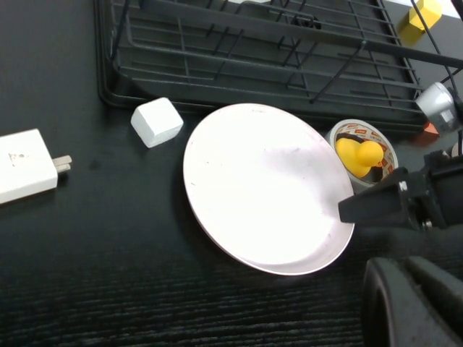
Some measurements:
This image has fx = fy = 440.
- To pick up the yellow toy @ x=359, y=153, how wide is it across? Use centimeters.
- Approximately 4.4 cm.
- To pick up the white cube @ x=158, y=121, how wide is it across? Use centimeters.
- Approximately 4.4 cm.
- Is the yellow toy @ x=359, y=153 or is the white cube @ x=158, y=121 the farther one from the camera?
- The yellow toy.
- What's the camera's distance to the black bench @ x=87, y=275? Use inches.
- Approximately 13.6 in.
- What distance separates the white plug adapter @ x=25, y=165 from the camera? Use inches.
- Approximately 13.5 in.
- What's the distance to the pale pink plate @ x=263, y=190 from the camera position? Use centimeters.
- Approximately 44.8 cm.
